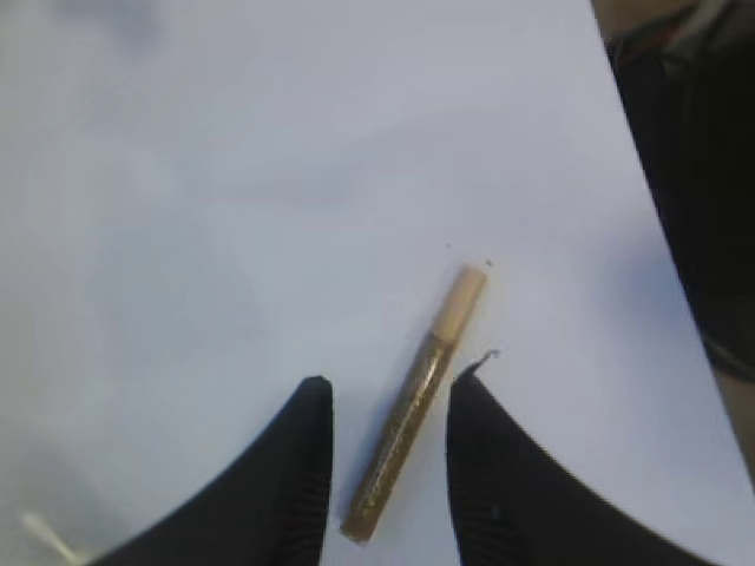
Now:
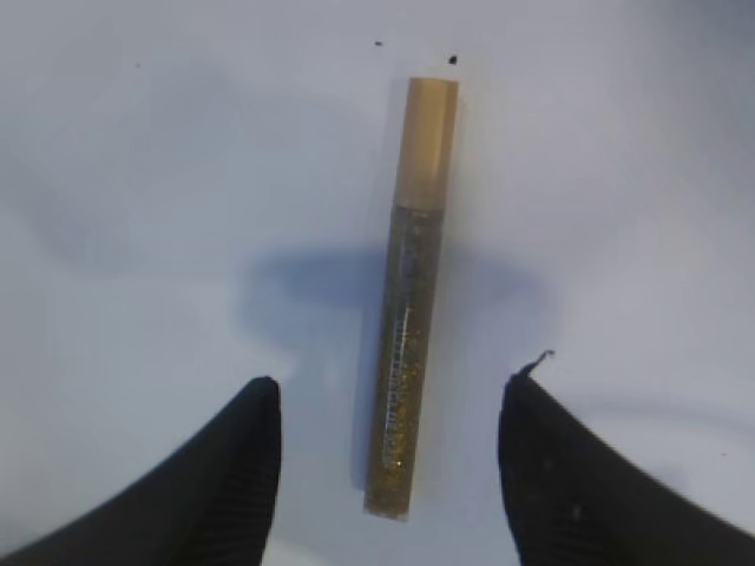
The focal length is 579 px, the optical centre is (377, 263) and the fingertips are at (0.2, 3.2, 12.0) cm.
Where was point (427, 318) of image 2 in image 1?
[425, 409]
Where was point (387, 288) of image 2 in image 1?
[406, 381]
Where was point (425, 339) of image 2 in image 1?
[419, 423]
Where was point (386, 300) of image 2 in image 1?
[403, 387]
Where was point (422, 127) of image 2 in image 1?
[460, 293]
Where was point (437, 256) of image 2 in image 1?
[444, 371]
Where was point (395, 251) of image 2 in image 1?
[420, 360]
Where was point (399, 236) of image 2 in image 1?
[425, 351]
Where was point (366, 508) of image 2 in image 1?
[340, 529]
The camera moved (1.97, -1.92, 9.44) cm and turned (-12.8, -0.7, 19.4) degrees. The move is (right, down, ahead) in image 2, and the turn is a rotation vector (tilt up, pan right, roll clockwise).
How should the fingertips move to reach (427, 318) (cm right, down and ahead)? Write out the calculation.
Match in image 1: (425, 409)
Lens distortion: small
With the camera's turn undone = (425, 409) rotated by (12.8, 0.7, -19.4) degrees = (454, 255)
Disparity in y = 255 - 318 = -63 px
Pixels from centre = 255 - 263 = -8 px
Depth = (focal length × move down - pixels from centre × move ahead) / disparity = (579 × (-1.92) - (-8) × 9.44) / (-63) = (-1111.68 - (-75.52)) / (-63) = -1036.16 / (-63) = 16.4 cm
Right of the camera = (x - centre x) × depth / focal length = (427 - 377) × 16.4 / 579 = 1.4 cm
Down from the camera = (y - centre y) × depth / focal length = (318 - 263) × 16.4 / 579 = 1.6 cm
From the fingertips = (right, down, depth) - fingertips = (1.4, 1.6, 16.4) - (0.2, 3.2, 12.0) = (1.2, -1.6, 4.4) cm
Between the fingers? no
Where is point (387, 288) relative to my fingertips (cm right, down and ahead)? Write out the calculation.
Match in image 1: (406, 381)
Lens distortion: small
With the camera's turn undone = (406, 381) rotated by (12.8, 0.7, -19.4) degrees = (428, 235)
Disparity in y = 235 - 288 = -53 px
Pixels from centre = 235 - 263 = -28 px
Depth = (focal length × move down - pixels from centre × move ahead) / disparity = (579 × (-1.92) - (-28) × 9.44) / (-53) = (-1111.68 - (-264.32)) / (-53) = -847.36 / (-53) = 16.0 cm
Right of the camera = (x - centre x) × depth / focal length = (387 - 377) × 16.0 / 579 = 0.3 cm
Down from the camera = (y - centre y) × depth / focal length = (288 - 263) × 16.0 / 579 = 0.7 cm
From the fingertips = (right, down, depth) - fingertips = (0.3, 0.7, 16.0) - (0.2, 3.2, 12.0) = (0.1, -2.5, 4.0) cm
Between the fingers? no
